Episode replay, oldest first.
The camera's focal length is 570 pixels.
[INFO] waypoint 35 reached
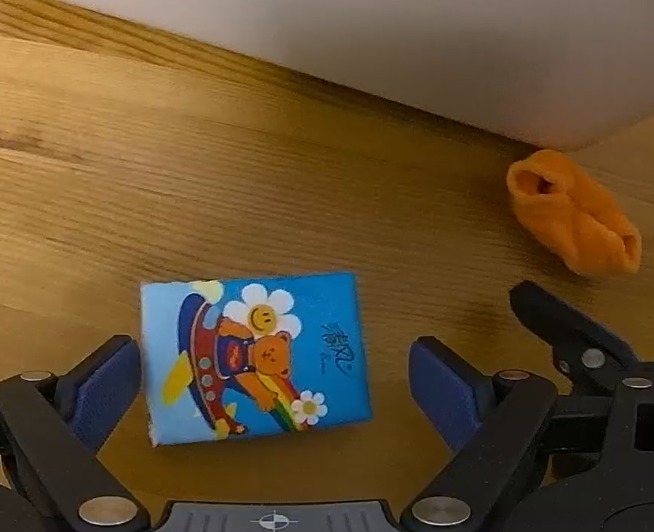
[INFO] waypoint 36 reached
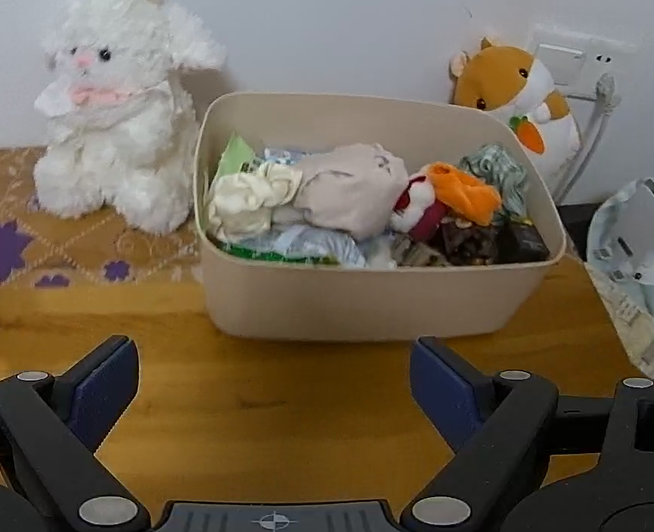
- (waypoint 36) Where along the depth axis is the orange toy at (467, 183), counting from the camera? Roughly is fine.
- 440 mm.
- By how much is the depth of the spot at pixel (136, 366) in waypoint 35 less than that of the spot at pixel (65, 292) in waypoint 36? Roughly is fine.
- 300 mm.
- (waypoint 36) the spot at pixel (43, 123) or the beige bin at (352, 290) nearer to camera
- The beige bin at (352, 290).
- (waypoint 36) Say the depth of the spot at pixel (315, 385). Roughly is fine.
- 438 mm.
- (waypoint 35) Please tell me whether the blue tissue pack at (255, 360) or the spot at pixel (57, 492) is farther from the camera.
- The blue tissue pack at (255, 360).
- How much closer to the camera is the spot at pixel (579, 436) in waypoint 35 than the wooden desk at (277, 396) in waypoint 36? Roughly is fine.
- 332 mm.
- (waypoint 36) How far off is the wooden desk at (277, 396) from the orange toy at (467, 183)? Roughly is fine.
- 223 mm.
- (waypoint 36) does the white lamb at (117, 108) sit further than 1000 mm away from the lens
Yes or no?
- No.
